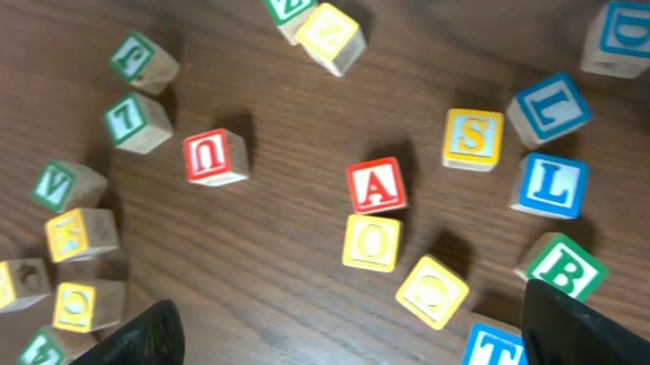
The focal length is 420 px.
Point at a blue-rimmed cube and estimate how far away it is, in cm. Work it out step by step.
Location: (631, 25)
Edge pixels: (619, 76), (632, 3)
Apparent size = sqrt((632 - 619)^2 + (76 - 3)^2) = 74 px
True size ≈ 4.0 cm
Depth = focal length * true size / apparent size = 420 * 4.0 / 74 = 22.7 cm
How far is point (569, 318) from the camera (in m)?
0.075
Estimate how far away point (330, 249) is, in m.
0.278
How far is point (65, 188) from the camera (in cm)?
29.7
